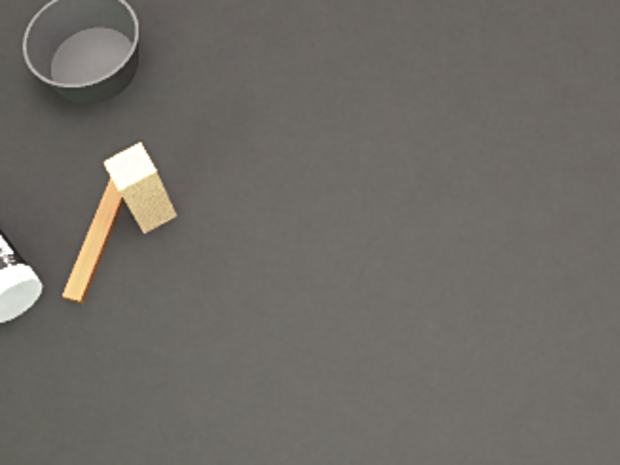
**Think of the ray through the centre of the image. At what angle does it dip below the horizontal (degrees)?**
67 deg.

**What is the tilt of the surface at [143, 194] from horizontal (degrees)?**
90 deg.

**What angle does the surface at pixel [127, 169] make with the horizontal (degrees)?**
0 deg.

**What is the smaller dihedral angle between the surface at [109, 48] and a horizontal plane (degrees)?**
0 deg.

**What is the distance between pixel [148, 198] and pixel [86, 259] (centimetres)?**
7.8 centimetres.

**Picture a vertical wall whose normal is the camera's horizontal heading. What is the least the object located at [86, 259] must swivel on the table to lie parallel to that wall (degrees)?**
75 deg.

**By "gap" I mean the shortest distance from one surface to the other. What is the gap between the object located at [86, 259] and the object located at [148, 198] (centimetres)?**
0.7 centimetres.

